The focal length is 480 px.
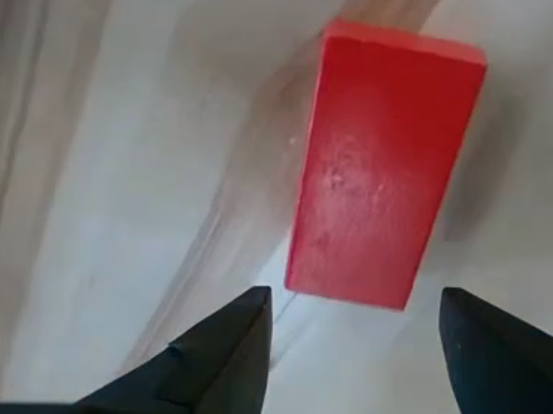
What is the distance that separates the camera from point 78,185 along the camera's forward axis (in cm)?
12.9

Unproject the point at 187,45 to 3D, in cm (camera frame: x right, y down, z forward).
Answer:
(-1.9, -3.4, 10.5)

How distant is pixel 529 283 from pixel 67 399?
0.16 m

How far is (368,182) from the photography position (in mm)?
97

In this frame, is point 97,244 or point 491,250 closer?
point 491,250

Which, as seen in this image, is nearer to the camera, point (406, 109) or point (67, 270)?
point (406, 109)

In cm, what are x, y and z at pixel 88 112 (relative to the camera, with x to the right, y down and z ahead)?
(-4.3, -2.2, 11.8)

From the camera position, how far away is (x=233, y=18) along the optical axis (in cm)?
10.1

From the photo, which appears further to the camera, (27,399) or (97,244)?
(27,399)

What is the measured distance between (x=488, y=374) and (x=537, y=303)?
0.05 meters

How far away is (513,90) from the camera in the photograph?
96mm

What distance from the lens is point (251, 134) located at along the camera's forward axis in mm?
113

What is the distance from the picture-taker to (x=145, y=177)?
124 mm

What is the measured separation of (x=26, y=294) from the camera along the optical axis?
0.505 ft

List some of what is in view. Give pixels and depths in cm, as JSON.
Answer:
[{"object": "red block", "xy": [385, 166], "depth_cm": 9.4}]

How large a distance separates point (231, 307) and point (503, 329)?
1.94 inches

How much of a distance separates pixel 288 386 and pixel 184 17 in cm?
11.2

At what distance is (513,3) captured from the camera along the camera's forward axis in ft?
0.29
